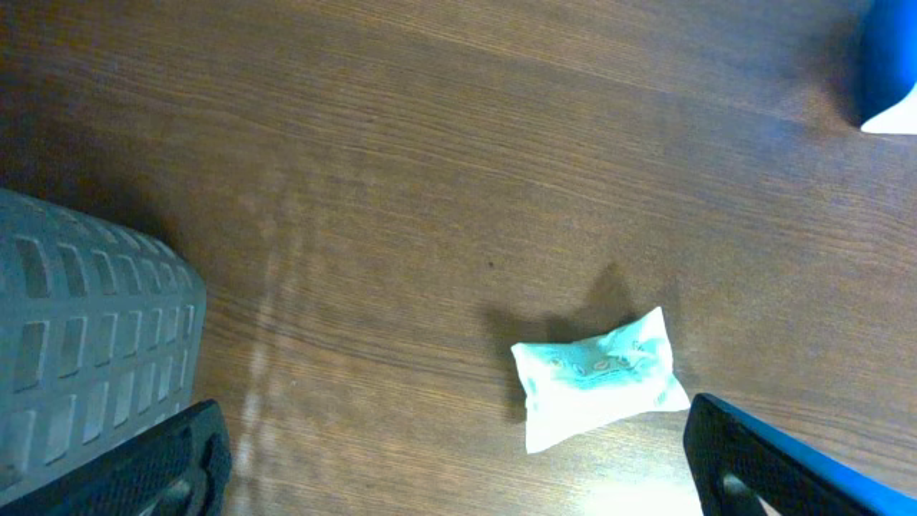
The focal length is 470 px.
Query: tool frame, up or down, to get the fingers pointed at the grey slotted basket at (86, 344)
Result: down
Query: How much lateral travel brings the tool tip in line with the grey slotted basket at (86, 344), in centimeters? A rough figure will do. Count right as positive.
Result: -17
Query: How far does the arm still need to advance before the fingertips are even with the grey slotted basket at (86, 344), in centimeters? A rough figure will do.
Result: 10
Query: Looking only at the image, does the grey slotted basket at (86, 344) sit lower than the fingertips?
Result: no
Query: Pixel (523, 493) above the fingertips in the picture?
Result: no
